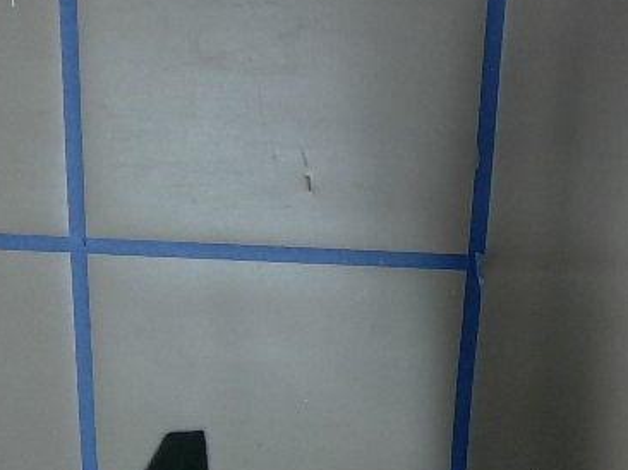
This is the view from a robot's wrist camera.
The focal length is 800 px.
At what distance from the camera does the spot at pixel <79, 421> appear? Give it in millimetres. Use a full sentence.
The camera is separated from the spot at pixel <79, 421> by 528 millimetres.
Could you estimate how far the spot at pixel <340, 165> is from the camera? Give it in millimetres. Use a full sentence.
Along the camera's viewing axis, the spot at pixel <340, 165> is 463 millimetres out.
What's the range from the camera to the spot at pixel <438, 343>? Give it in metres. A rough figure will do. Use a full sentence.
The camera sees the spot at pixel <438, 343> at a depth of 0.49 metres.
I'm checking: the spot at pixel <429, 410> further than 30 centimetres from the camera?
Yes
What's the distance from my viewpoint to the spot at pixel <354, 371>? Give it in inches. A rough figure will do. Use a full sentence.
The distance from the camera to the spot at pixel <354, 371> is 20 inches.
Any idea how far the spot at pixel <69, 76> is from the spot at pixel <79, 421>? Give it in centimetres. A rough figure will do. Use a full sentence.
The 3D distance between the spot at pixel <69, 76> and the spot at pixel <79, 421> comes to 22 centimetres.
